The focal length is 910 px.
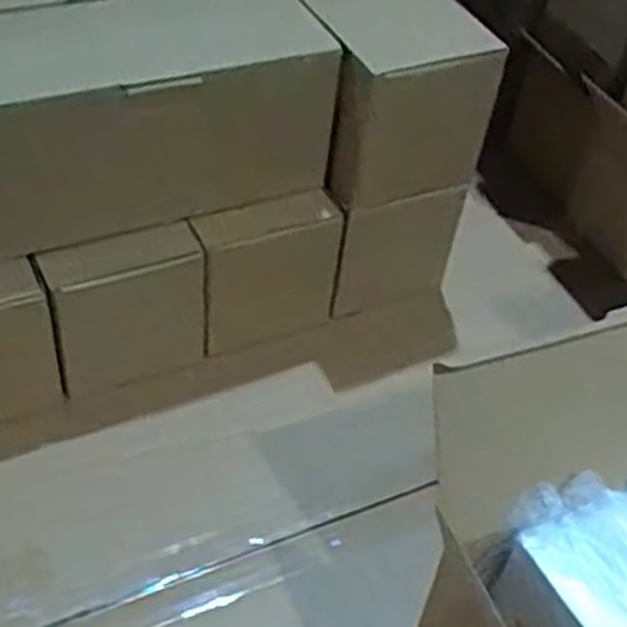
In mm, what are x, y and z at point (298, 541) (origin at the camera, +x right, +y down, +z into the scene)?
(-8, 127, 507)

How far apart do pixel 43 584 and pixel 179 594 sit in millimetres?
69

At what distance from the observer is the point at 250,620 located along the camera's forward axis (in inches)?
18.40

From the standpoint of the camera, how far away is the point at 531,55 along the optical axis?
0.688m

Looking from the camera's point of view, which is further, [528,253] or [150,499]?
[528,253]

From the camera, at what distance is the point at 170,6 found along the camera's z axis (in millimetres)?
535

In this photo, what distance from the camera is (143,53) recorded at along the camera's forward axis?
567 millimetres

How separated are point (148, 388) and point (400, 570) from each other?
0.633 ft

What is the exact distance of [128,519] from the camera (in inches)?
19.47

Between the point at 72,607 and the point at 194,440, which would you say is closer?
the point at 72,607

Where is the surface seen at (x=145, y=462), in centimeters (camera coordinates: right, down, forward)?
(-9.7, 8.6, 52.3)

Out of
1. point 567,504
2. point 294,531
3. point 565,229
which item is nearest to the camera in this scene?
point 567,504

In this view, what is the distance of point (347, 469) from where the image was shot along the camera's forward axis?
1.782ft

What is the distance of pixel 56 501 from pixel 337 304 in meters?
0.227

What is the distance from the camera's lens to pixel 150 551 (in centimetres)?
48.4

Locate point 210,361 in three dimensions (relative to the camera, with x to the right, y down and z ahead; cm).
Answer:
(-6.7, 3.1, 58.9)

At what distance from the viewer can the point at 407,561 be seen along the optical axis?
0.502m

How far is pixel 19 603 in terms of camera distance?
45.7 cm

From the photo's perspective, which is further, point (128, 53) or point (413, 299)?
point (413, 299)

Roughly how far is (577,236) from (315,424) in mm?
257

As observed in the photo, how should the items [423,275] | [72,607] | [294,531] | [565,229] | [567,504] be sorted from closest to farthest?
[567,504] < [72,607] < [294,531] < [423,275] < [565,229]

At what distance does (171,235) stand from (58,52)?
12.6 centimetres

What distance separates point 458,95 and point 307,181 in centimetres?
10.2
